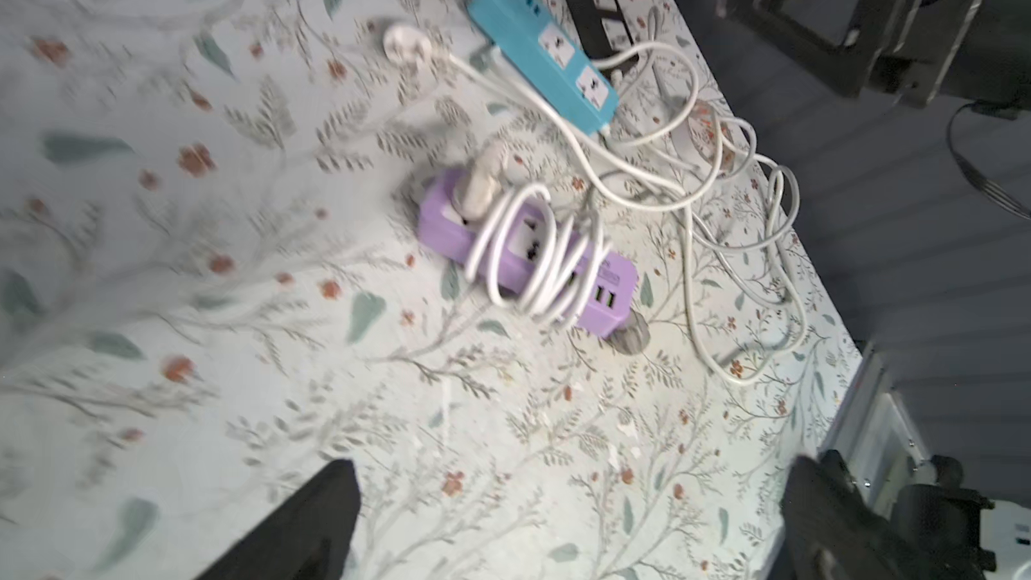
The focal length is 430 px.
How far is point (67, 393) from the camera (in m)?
0.20
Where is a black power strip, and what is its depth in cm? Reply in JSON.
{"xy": [592, 0], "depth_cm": 46.8}
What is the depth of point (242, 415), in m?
0.23
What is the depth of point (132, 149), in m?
0.23
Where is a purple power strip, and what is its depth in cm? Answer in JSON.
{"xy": [447, 233], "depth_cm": 28.9}
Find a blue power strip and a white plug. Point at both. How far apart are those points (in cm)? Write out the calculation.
Blue power strip: pixel (506, 8), depth ≈ 37.2 cm
White plug: pixel (408, 44), depth ≈ 32.9 cm
Difference across the image ≈ 8.3 cm
Depth difference = 37.2 - 32.9 = 4.3 cm
Straight-line distance = sqrt(difference across the image^2 + depth difference^2) = sqrt(8.3^2 + 4.3^2) = 9.3 cm
